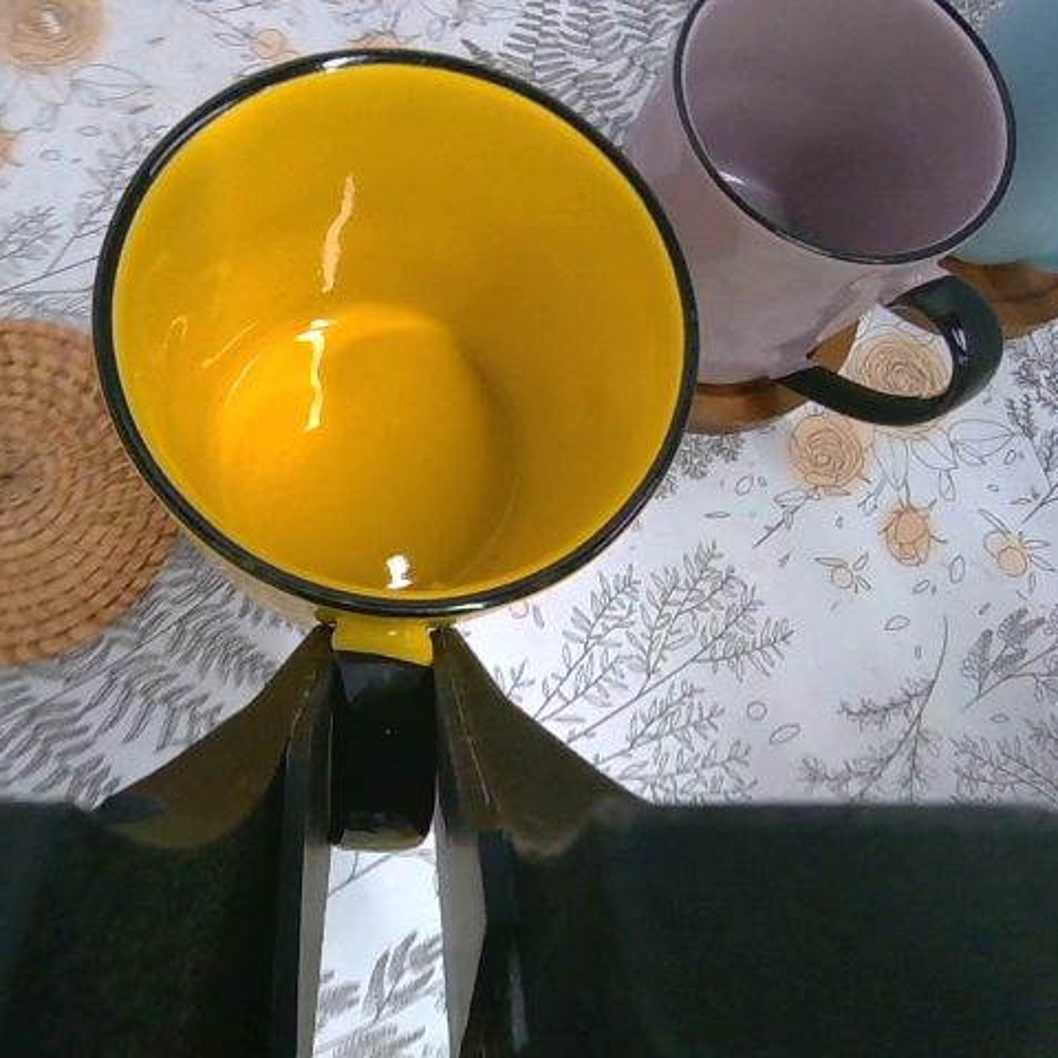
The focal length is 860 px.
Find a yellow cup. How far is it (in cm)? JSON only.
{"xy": [395, 320], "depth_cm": 17.6}
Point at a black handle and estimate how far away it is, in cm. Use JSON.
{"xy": [951, 303], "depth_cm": 20.8}
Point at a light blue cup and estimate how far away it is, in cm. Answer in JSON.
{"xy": [1043, 42], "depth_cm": 23.6}
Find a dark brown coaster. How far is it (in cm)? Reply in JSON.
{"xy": [724, 408], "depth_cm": 28.0}
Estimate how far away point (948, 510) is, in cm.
29.2
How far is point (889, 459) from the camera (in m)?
0.294
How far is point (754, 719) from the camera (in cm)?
26.9
